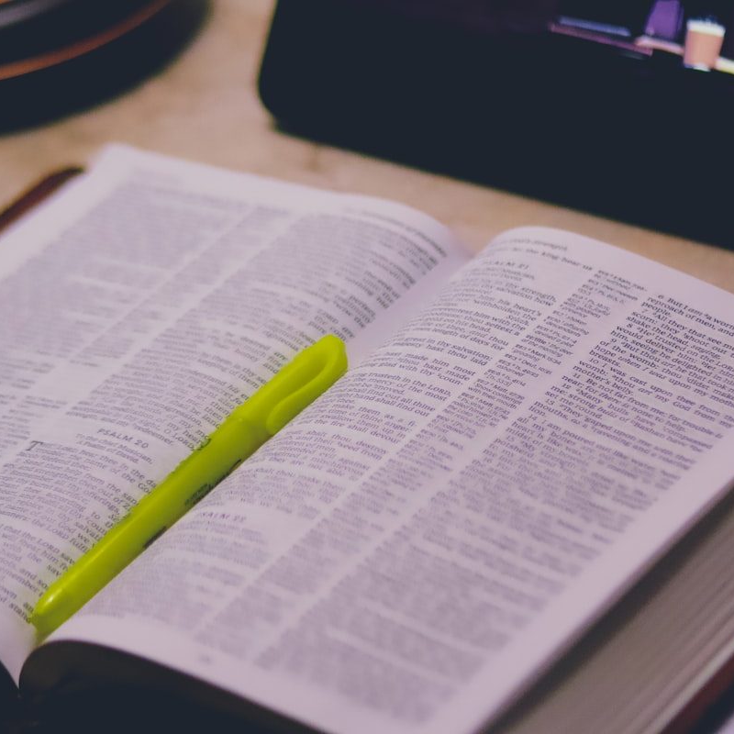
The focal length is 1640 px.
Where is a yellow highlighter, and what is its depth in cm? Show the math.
Position in the image: (194, 479)
Opposite edges: (33, 626), (341, 341)
Size in the image = sqrt((341 - 33)^2 + (626 - 341)^2) = 420 px
Real size: about 12.2 cm
Distance = focal length * real size / size in the image = 1640 * 12.2 / 420 = 47.6 cm
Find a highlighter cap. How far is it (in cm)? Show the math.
Position in the image: (295, 385)
Opposite edges: (248, 422), (343, 345)
Size in the image = sqrt((343 - 248)^2 + (422 - 345)^2) = 122 px
Real size: about 3.7 cm
Distance = focal length * real size / size in the image = 1640 * 3.7 / 122 = 49.7 cm
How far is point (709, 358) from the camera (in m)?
0.476
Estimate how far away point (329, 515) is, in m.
0.436
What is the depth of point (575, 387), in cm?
46.7
